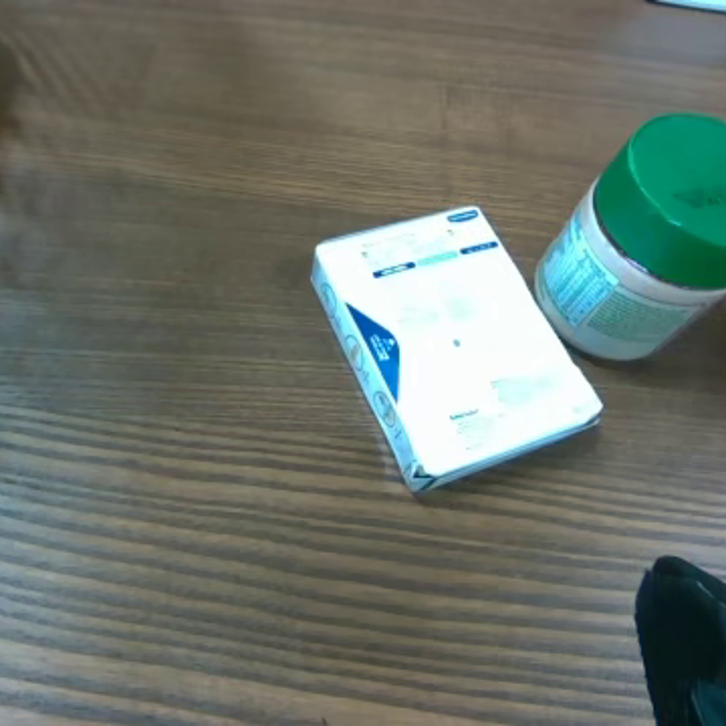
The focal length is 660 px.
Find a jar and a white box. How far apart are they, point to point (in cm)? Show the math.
Jar: at (692, 210), depth ~ 22.6 cm
White box: at (476, 390), depth ~ 25.2 cm
Difference in the image plane ~ 9.3 cm
Depth difference = 25.2 - 22.6 = 2.6 cm
Straight-line distance = sqrt(difference in the image plane**2 + depth difference**2) = sqrt(9.3**2 + 2.6**2) = 9.7 cm
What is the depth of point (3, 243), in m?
0.29
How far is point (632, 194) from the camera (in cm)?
23.1
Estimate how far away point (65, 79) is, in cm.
34.1
